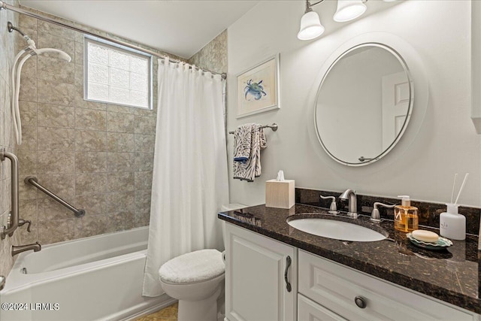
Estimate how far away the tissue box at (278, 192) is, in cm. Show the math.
Opposite edges: (265, 194), (295, 194)
Actual span ≈ 18.6 cm
Span in the image = 295 - 265 = 30 px
Focal length ≈ 210 px
Distance from the camera = focal length × actual span / span in the image = 210 × 18.6 / 30 = 130.2 cm
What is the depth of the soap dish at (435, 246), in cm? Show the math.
Opposite edges: (408, 240), (452, 245)
Actual span ≈ 14.3 cm
Span in the image = √((452 - 408)² + (245 - 240)²) = 44 px
Distance from the camera = focal length × actual span / span in the image = 210 × 14.3 / 44 = 68.2 cm
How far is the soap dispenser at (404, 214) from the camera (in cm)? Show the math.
Opposite edges: (405, 195), (406, 233)
Actual span ≈ 15.4 cm
Span in the image = √((406 - 405)² + (233 - 195)²) = 38 px
Distance from the camera = focal length × actual span / span in the image = 210 × 15.4 / 38 = 85.1 cm
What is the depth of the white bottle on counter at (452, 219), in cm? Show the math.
Opposite edges: (452, 203), (452, 240)
Actual span ≈ 13.1 cm
Span in the image = 240 - 203 = 37 px
Distance from the camera = focal length × actual span / span in the image = 210 × 13.1 / 37 = 74.4 cm
